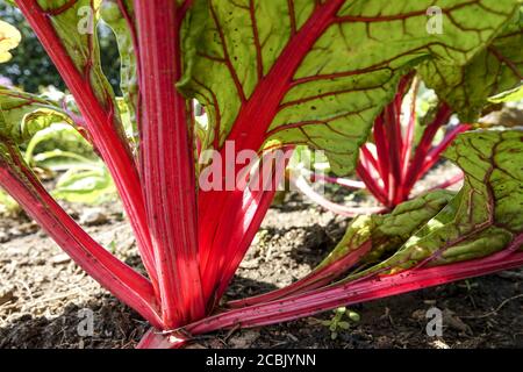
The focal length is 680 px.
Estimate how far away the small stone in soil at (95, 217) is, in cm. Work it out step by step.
Edges: (79, 219), (107, 216)
Actual size: about 3.4 cm
Apparent size = sqrt((107 - 79)^2 + (219 - 216)^2) = 28 px
Depth = focal length * actual size / apparent size = 680 * 3.4 / 28 = 82.6 cm
